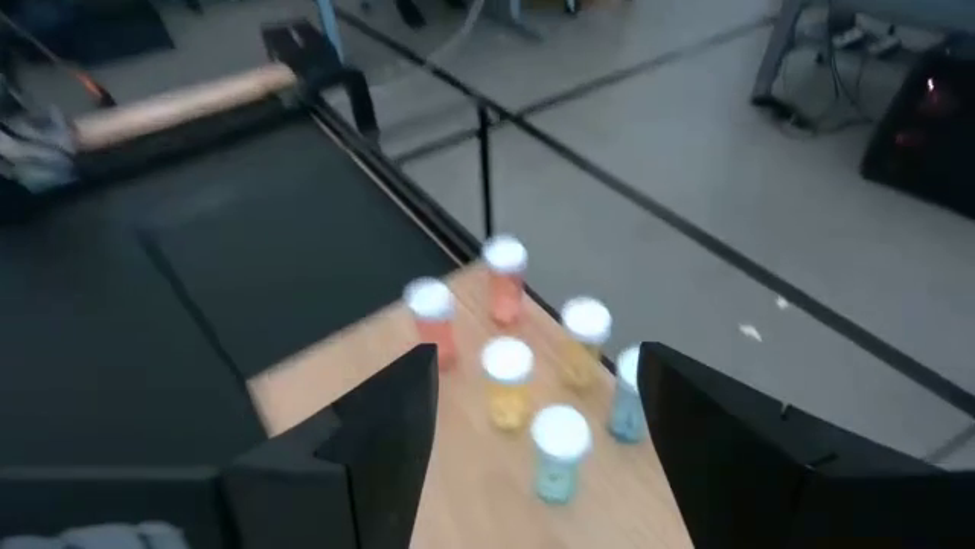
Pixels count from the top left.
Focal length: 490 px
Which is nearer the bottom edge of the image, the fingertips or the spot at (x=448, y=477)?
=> the spot at (x=448, y=477)
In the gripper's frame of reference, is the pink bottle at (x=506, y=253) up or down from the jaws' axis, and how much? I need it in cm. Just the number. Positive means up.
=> -4.1
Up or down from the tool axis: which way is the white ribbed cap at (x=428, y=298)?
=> down
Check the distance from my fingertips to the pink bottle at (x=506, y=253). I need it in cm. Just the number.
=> 20.7
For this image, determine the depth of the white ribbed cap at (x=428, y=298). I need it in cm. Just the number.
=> 29.0
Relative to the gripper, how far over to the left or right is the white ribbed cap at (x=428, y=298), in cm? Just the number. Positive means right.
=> -4.6
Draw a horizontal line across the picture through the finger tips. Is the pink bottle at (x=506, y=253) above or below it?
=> above
